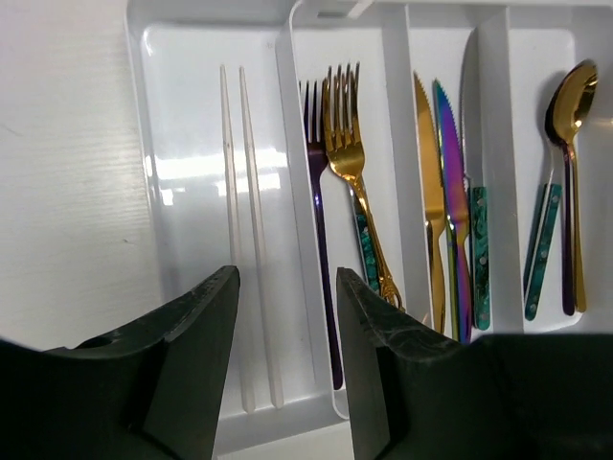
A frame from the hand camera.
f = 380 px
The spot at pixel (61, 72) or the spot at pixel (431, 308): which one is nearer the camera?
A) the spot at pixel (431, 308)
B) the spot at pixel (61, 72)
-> B)
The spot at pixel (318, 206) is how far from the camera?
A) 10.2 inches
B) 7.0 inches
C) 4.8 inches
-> A)
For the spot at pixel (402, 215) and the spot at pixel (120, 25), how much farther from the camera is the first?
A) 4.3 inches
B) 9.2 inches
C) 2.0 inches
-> C)
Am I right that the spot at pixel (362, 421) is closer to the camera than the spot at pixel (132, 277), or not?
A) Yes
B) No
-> A)
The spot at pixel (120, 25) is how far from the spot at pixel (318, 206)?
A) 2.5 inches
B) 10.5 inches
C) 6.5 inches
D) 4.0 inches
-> C)
